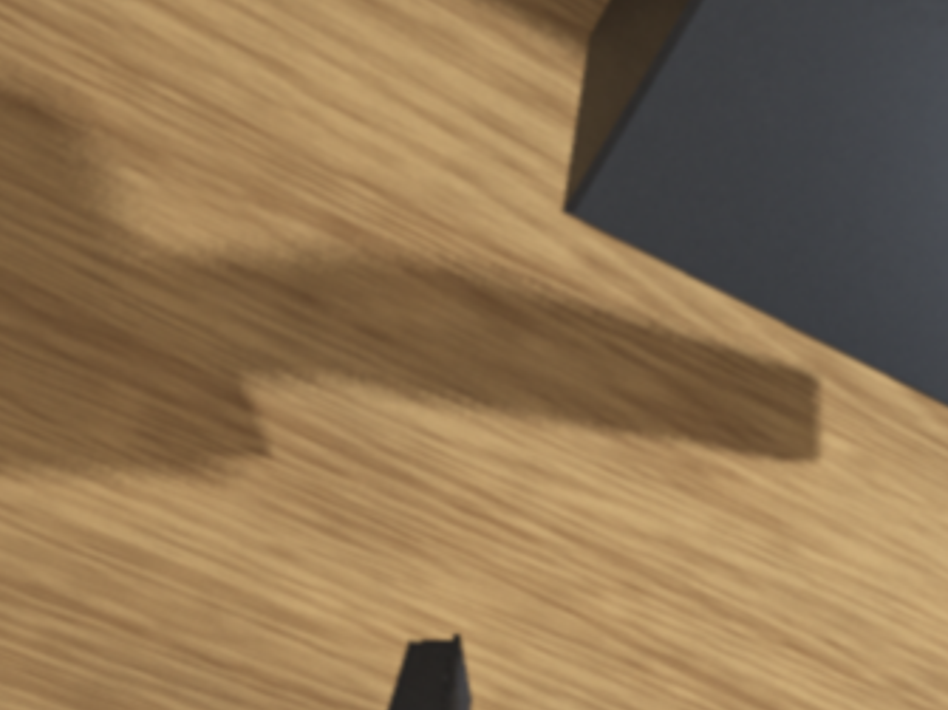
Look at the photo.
Would the surface at [346, 18] remain out ahead of the end effector after it moves 9 centimetres forward? Answer yes or no.
no

How far must the end effector move forward until its tips are level with the surface at [326, 340]? Roughly is fine. Tell me briefly.
The surface at [326, 340]: 4 centimetres.

How much do the fingers need to go left or right to get in line with the surface at [326, 340]? Roughly is fine. Tell me briefly.
Maybe 6 centimetres to the left.

Please report the left/right offset of the surface at [346, 18] from the gripper. Roughly is fine. Tell me briefly.
Close to 5 centimetres to the left.

